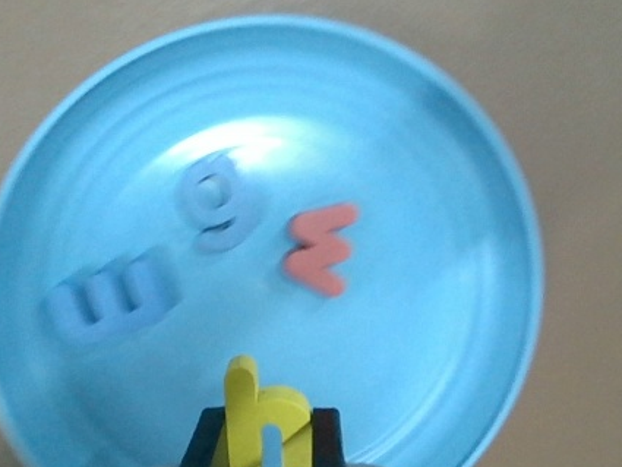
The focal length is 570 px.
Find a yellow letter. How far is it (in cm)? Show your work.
Position in the image: (253, 407)
Edge pixels: (227, 421), (309, 417)
Size in pixels = √((309 − 227)² + (421 − 417)²) = 82 px
True size ≈ 2.1 cm
Depth = focal length × true size ÷ size in pixels = 570 × 2.1 ÷ 82 = 14.6 cm
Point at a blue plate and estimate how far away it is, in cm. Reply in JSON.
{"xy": [136, 242], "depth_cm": 20.3}
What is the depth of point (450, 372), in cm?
22.9
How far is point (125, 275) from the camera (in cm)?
20.3
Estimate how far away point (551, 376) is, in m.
0.248
